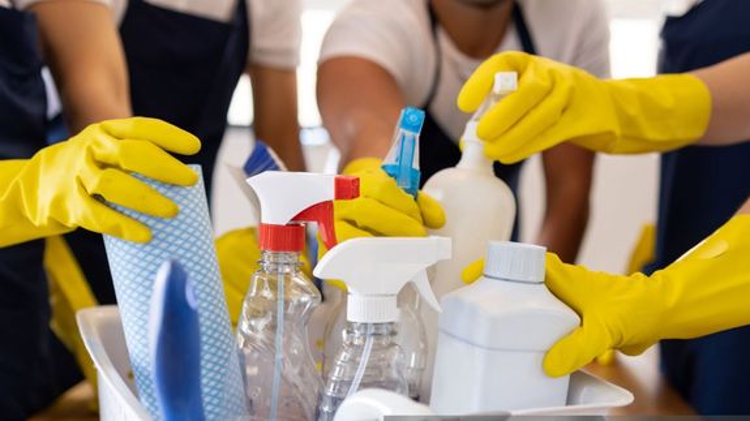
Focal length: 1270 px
**Question:** how far apart the spray nozzle at (382, 273) and the point at (414, 270)
A: 16mm B: 27mm C: 9mm
**Answer:** B

**Question:** Would the spray nozzle at (382, 273) be farther from the viewpoint than the yellow rubber glove at (583, 110)?
A: Yes B: No
**Answer:** B

**Question:** Along the viewing direction, how far away is the clear plastic spray bottle at (407, 297)?
A: 1016mm B: 1899mm
**Answer:** A

**Question:** If you measured from the camera, would the point at (672, 115) or the transparent bottle at (403, 339) be closer?
A: the transparent bottle at (403, 339) B: the point at (672, 115)
**Answer:** A

**Question:** the point at (414, 270) vs the point at (588, 44), which is further away
A: the point at (414, 270) B: the point at (588, 44)
**Answer:** B

**Question:** What's the camera's distance to the point at (368, 114)?
A: 6055mm B: 654mm C: 2884mm D: 1373mm
**Answer:** D

**Question:** Measure how far the transparent bottle at (403, 339) and the point at (588, 44) are from each other.
A: 711mm B: 1102mm
**Answer:** A

**Question:** Calculate the distance from the yellow rubber glove at (583, 110) to the clear plastic spray bottle at (407, 297).
A: 205mm B: 436mm C: 299mm
**Answer:** C

